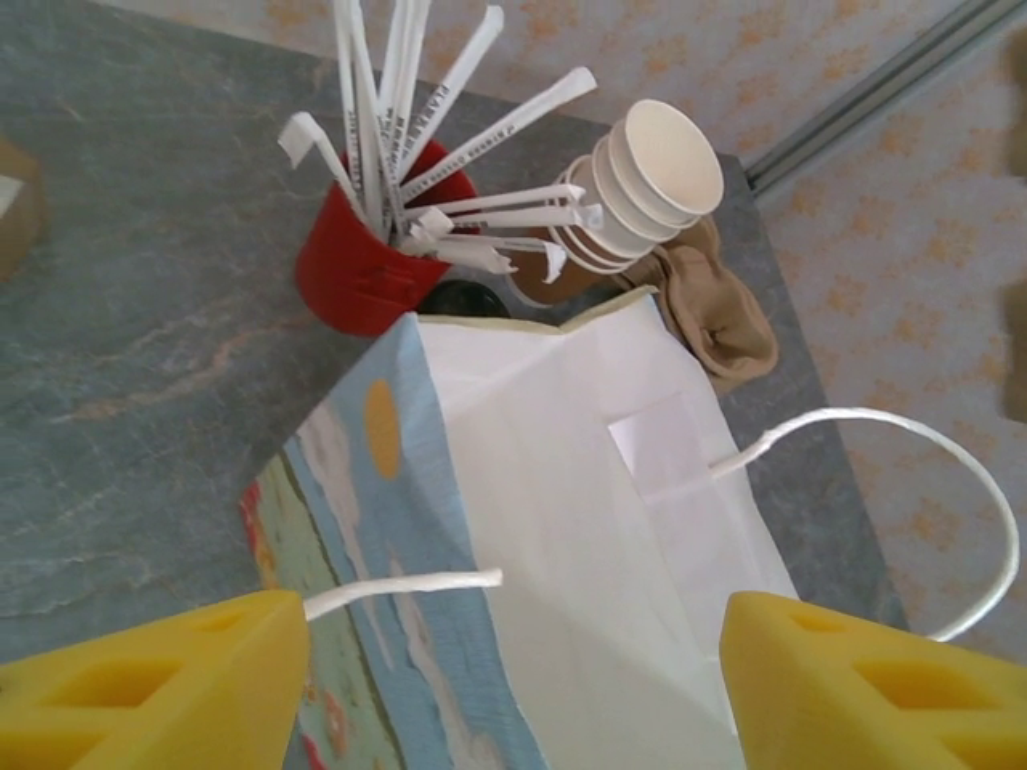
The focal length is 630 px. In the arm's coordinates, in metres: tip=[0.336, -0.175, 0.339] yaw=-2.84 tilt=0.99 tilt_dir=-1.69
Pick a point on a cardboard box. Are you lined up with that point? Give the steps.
Cardboard box: pixel (29, 228)
Spot straight below the gripper: (209, 654)
Error right in the picture ≈ -0.140 m
Error up in the picture ≈ 0.226 m
Picture right, in the arm's axes = (cos(yaw), sin(yaw)) = (cos(-2.84), sin(-2.84)) = (-0.955, -0.297)
Picture up, in the arm's axes = (-sin(yaw), cos(yaw)) = (0.297, -0.955)
Move = error right * picture right + error up * picture up = -0.140 * (-0.955, -0.297) + 0.226 * (0.297, -0.955) = (0.201, -0.174) m
Goal = tip + move = (0.336, -0.175) + (0.201, -0.174) = (0.537, -0.349) m
Length of the move = sqrt(0.201^2 + (-0.174)^2) = 0.266 m
Lined up (within 0.02 m)? 0.266 >= 0.02, so no
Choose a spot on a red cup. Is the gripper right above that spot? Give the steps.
Red cup: pixel (358, 284)
Spot straight below the gripper: (209, 654)
Error right in the picture ≈ 0.039 m
Error up in the picture ≈ 0.213 m
Picture right, in the arm's axes = (cos(yaw), sin(yaw)) = (cos(-2.84), sin(-2.84)) = (-0.955, -0.297)
Picture up, in the arm's axes = (-sin(yaw), cos(yaw)) = (0.297, -0.955)
Move = error right * picture right + error up * picture up = 0.039 * (-0.955, -0.297) + 0.213 * (0.297, -0.955) = (0.026, -0.215) m
Goal = tip + move = (0.336, -0.175) + (0.026, -0.215) = (0.362, -0.390) m
Length of the move = sqrt(0.026^2 + (-0.215)^2) = 0.217 m
Lined up (within 0.02 m)? 0.217 >= 0.02, so no
